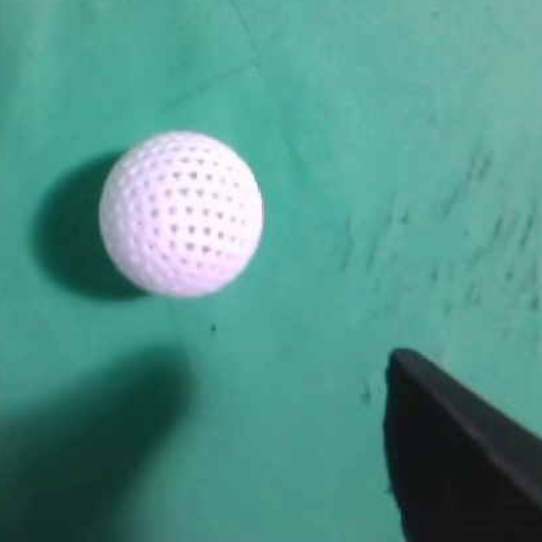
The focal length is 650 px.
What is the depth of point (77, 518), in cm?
19.4
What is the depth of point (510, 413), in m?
0.184
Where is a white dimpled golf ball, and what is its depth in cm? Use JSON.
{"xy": [180, 205], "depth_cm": 14.3}
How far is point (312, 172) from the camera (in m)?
0.181
